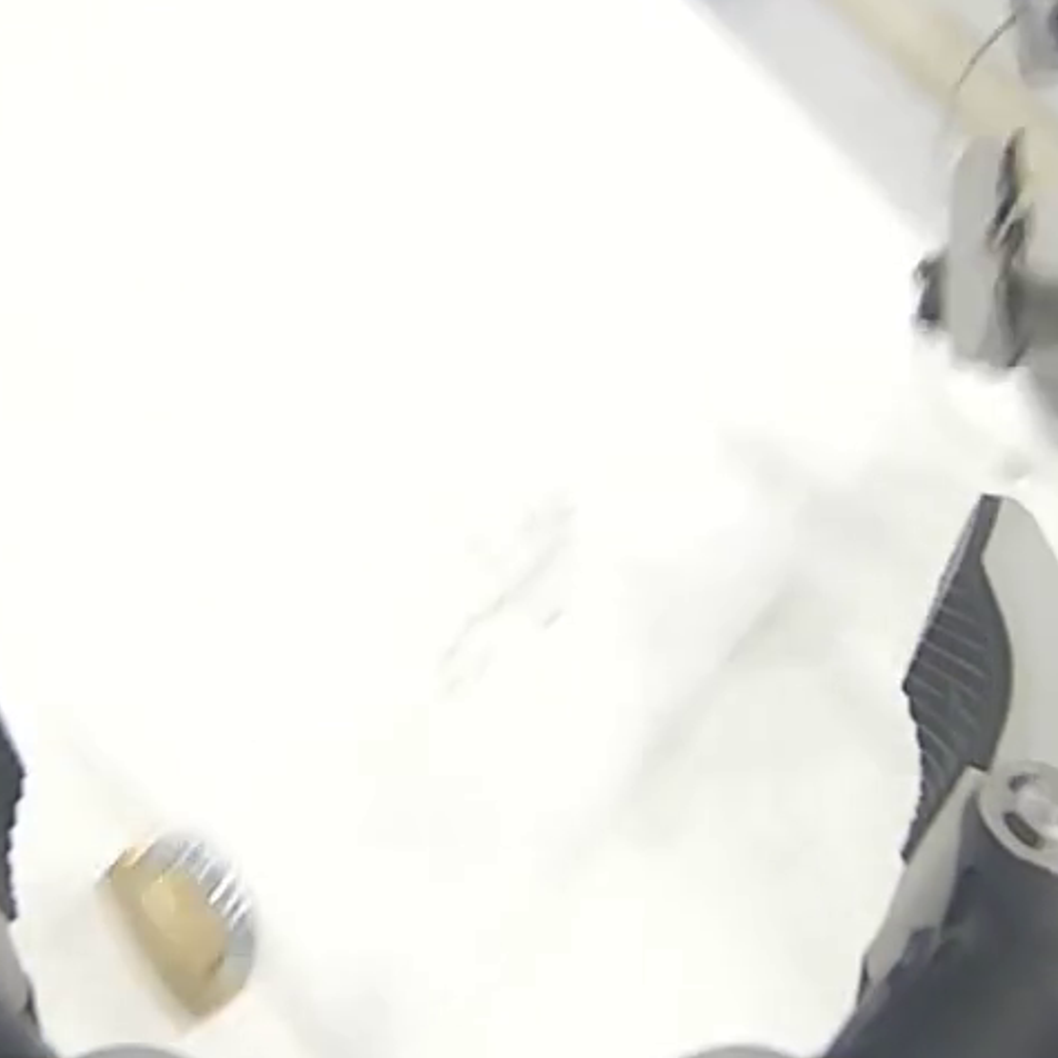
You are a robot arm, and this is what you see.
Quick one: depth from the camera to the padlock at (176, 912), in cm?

about 26.8 centimeters

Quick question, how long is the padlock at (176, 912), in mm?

about 46 millimeters

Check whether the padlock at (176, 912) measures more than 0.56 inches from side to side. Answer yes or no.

yes

